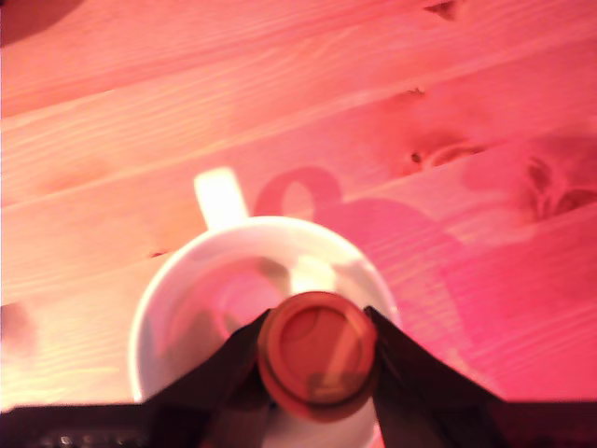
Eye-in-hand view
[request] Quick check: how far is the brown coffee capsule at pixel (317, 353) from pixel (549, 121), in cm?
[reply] 21.8 cm
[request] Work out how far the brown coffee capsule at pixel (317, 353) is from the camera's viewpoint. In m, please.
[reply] 0.098 m
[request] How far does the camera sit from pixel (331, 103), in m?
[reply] 0.234 m
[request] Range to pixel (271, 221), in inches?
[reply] 5.3 in
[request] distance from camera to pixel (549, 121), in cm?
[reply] 24.1 cm
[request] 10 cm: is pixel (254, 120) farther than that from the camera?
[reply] yes
